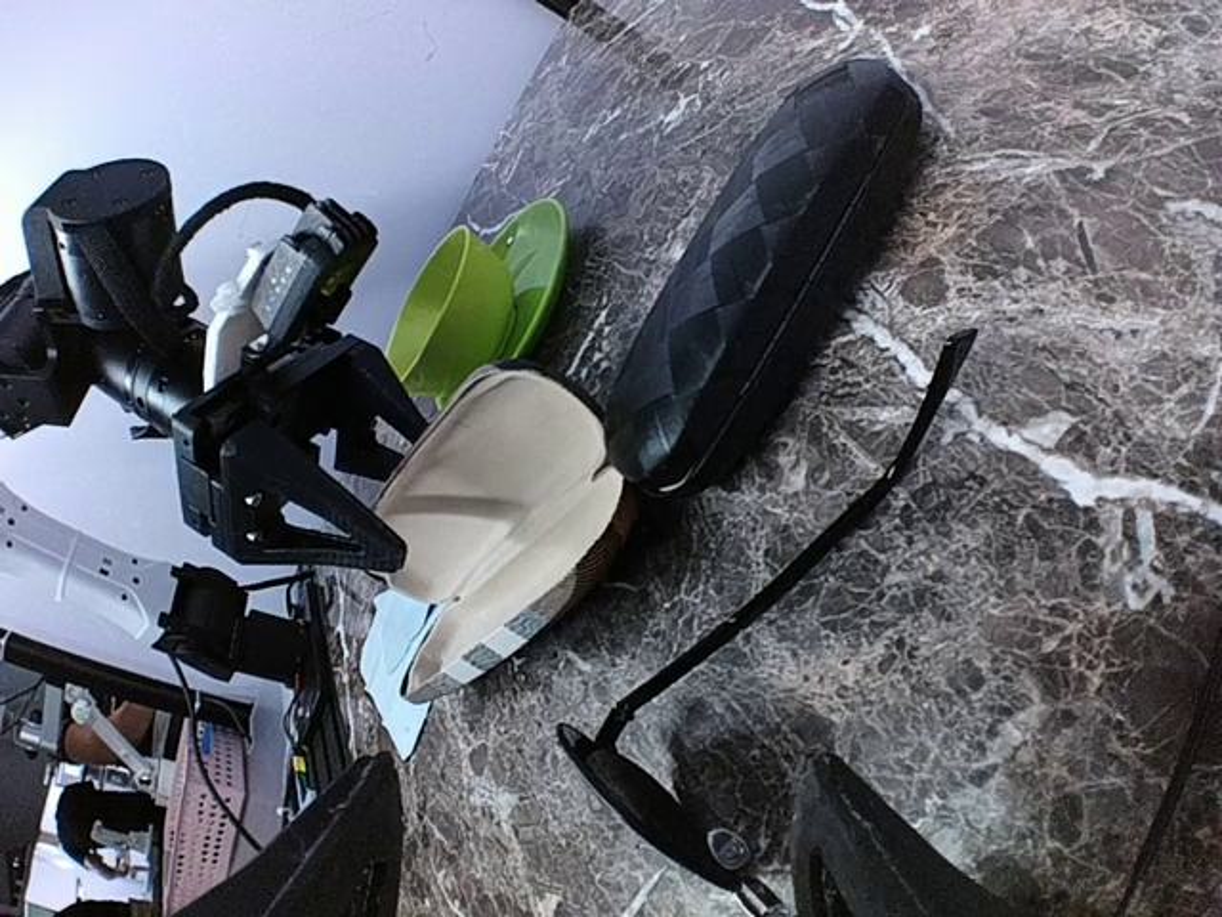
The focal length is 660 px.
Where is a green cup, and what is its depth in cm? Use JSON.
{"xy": [455, 319], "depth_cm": 34.9}
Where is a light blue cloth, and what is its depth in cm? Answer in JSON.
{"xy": [405, 619], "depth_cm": 38.9}
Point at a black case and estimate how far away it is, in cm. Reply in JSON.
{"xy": [757, 291], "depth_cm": 17.1}
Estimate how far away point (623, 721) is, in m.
0.20
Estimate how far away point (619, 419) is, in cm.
20.9
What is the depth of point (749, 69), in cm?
27.8
